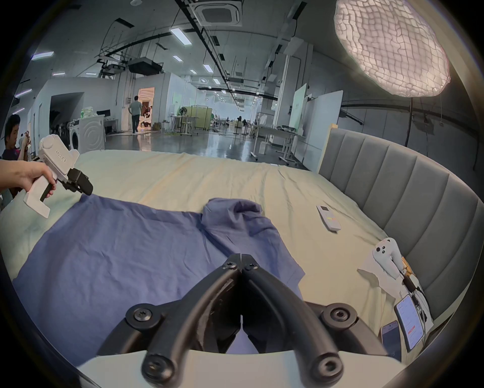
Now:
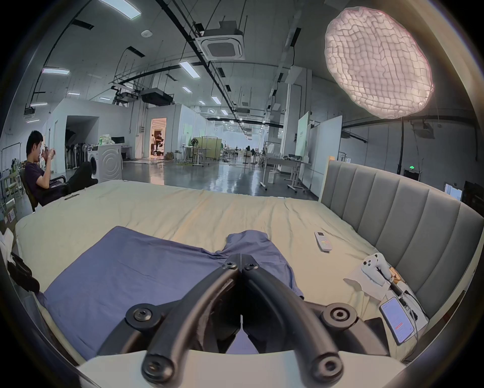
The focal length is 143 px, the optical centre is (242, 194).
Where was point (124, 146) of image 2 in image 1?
[110, 119]
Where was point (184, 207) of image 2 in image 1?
[158, 171]
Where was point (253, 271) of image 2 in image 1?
on the gripper
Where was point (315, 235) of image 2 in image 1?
[318, 209]
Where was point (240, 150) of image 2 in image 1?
[231, 121]
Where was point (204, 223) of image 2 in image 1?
[177, 189]
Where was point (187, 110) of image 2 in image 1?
[177, 79]
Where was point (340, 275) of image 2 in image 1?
[352, 264]
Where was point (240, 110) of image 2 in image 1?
[233, 79]
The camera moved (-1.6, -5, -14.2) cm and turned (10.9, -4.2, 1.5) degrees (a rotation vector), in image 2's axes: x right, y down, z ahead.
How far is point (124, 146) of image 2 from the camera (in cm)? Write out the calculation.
Same point in image 1: (110, 119)
Lens distortion: too large to triangulate
Depth by eye ≈ 514.7 cm
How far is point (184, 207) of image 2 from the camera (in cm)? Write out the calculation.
Same point in image 1: (158, 171)
Lens distortion: too large to triangulate
Depth by eye ≈ 72.0 cm
